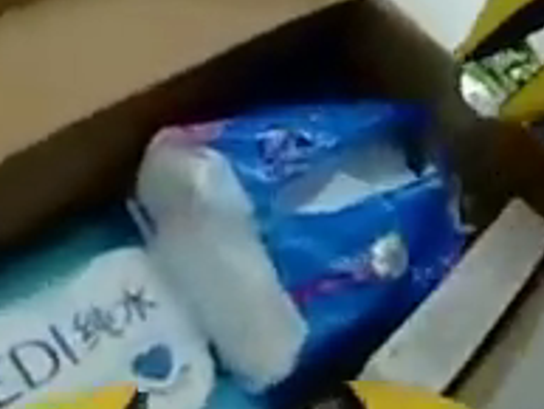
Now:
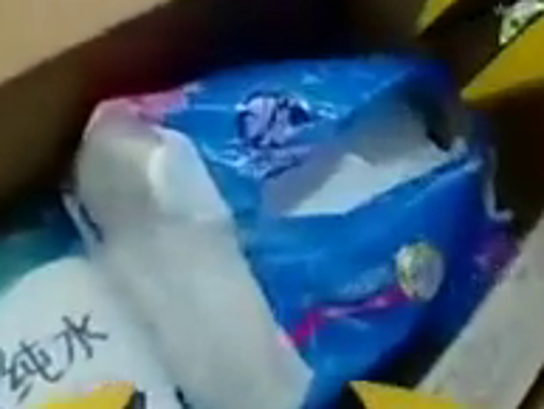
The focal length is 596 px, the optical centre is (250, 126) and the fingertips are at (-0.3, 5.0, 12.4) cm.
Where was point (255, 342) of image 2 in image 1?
[268, 305]
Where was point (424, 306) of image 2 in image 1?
[393, 282]
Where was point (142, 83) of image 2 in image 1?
[189, 116]
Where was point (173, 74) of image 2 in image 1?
[211, 111]
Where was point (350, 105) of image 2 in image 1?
[342, 136]
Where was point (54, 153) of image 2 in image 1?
[121, 166]
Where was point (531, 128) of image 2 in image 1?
[487, 158]
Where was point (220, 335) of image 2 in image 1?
[242, 301]
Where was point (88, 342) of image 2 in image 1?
[142, 309]
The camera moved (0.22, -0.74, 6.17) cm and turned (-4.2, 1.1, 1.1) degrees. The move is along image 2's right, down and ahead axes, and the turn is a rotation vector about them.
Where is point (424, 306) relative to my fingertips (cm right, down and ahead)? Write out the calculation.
Same point in image 1: (393, 282)
Lens distortion: significant, but it mostly cancels in the depth
Corrected for the turn = (393, 282) rotated by (4.2, -1.1, -1.1) degrees = (381, 233)
Parallax in y = 233 - 306 = -73 px
Pixels from centre = 233 - 126 = 107 px
Depth = (focal length * move down - pixels from centre * move ahead) / parallax = (596 * (-0.74) - 107 * 6.17) / (-73) = (-441.04 - 660.19) / (-73) = -1101.23 / (-73) = 15.1 cm
Right of the camera: about 4.7 cm
Down from the camera: about 4.8 cm
Offset = (right, down, depth) - fingertips = (4.7, 4.8, 15.1) - (-0.3, 5.0, 12.4) = (5.0, -0.2, 2.7) cm
Between the fingers? no
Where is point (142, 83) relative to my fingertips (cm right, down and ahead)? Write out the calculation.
Same point in image 1: (189, 116)
Lens distortion: small
Corrected for the turn = (189, 116) rotated by (4.2, -1.1, -1.1) degrees = (177, 73)
Parallax in x = 177 - 142 = 35 px
Pixels from centre = 177 - 250 = -73 px
Depth = (focal length * move right - pixels from centre * move ahead) / parallax = (596 * 0.22 - (-73) * 6.17) / 35 = (131.12 - (-450.41)) / 35 = 581.53 / 35 = 16.6 cm
Right of the camera = (x - centre x) * depth / focal length = (142 - 250) * 16.6 / 596 = -3.0 cm
Down from the camera = (y - centre y) * depth / focal length = (83 - 126) * 16.6 / 596 = -1.2 cm
Offset = (right, down, depth) - fingertips = (-3.0, -1.2, 16.6) - (-0.3, 5.0, 12.4) = (-2.7, -6.2, 4.2) cm
Between the fingers? no
